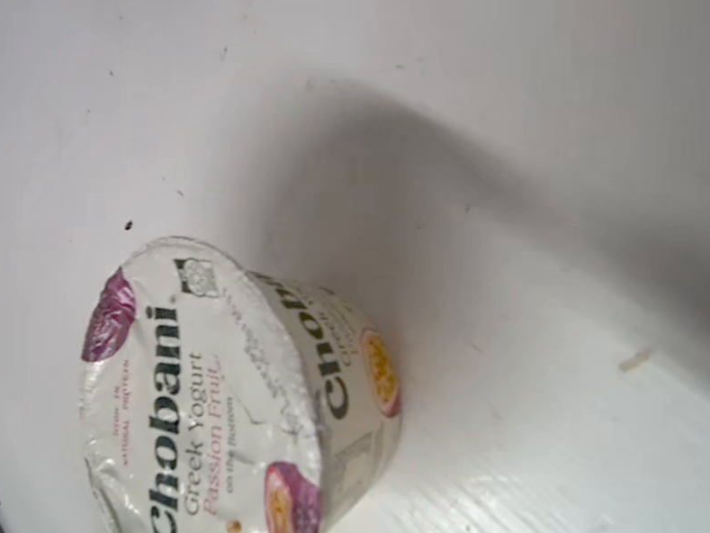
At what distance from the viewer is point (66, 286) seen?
0.910ft

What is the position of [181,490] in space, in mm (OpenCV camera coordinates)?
(-46, 55, 153)

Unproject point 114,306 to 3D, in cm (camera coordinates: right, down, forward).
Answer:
(-6.9, 1.1, 16.4)

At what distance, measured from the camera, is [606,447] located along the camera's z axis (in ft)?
0.48

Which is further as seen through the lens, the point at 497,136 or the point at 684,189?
the point at 497,136

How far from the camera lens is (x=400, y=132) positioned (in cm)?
17.3

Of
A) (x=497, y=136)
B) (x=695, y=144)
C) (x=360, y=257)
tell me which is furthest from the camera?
(x=360, y=257)

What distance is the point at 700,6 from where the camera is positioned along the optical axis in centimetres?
13.5

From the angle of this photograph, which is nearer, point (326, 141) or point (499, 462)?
point (499, 462)

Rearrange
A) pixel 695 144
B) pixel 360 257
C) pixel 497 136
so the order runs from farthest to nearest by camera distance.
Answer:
pixel 360 257, pixel 497 136, pixel 695 144

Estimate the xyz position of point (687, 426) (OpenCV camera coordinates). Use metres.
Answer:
(0.068, 0.032, 0.138)

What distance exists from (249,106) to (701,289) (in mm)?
137

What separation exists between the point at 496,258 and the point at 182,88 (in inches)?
5.26

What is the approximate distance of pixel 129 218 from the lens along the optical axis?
24.6cm

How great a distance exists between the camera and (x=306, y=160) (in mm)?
191

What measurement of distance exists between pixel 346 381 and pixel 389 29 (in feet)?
0.30

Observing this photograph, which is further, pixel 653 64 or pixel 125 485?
pixel 125 485

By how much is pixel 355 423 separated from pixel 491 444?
0.04 m

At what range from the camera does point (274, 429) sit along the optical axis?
0.13 metres

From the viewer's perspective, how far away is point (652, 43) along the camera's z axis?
0.14m

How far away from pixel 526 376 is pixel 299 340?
0.189 feet

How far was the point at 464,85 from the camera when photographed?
16.2cm

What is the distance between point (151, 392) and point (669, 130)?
0.440ft
